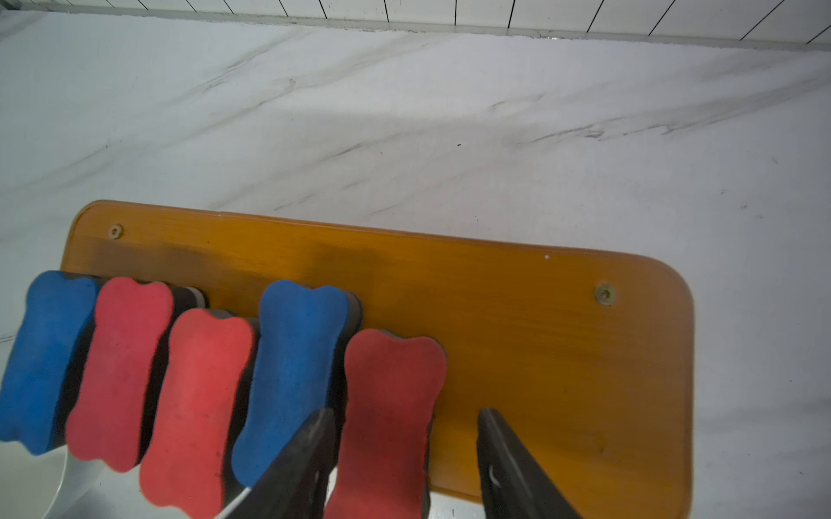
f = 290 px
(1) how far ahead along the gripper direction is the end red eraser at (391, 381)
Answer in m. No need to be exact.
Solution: 0.01 m
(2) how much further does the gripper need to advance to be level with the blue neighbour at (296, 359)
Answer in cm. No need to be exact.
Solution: 2 cm
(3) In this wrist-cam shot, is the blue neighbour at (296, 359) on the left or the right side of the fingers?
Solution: left
